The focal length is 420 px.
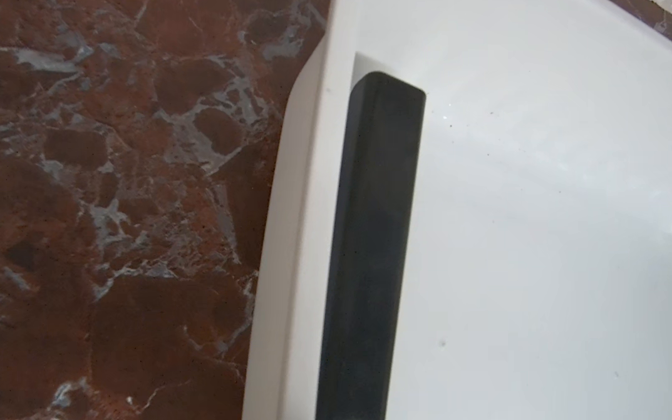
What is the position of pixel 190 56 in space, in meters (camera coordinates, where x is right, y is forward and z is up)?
(-0.060, 0.170, 0.058)

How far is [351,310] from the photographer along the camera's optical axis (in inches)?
5.68

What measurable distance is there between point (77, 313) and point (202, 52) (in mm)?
108

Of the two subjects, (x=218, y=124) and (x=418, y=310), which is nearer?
(x=218, y=124)

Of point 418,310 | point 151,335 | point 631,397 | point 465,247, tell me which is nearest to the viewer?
point 151,335

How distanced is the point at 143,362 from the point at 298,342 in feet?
0.261

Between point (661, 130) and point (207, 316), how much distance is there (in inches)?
9.43

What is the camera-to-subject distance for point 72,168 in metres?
0.137

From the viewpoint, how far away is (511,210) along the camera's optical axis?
0.244 m

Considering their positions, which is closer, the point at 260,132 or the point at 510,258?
the point at 260,132

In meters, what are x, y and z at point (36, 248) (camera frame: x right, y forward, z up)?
(-0.100, 0.125, -0.012)

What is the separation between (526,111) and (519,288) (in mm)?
83

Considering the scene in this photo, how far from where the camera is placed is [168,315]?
0.472ft

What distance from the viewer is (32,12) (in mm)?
141

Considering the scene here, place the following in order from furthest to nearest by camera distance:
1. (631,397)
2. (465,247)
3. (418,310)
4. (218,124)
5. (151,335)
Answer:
1. (631,397)
2. (465,247)
3. (418,310)
4. (218,124)
5. (151,335)

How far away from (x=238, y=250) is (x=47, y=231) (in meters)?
0.069

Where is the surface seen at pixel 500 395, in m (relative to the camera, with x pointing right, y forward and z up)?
(0.079, 0.215, -0.087)

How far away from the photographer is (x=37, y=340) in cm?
12.0

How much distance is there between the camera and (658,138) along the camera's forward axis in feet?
0.827

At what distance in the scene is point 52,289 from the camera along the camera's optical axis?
125mm

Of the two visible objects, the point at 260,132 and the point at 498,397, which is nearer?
the point at 260,132

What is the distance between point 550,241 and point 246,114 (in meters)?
0.181

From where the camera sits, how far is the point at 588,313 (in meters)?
0.261
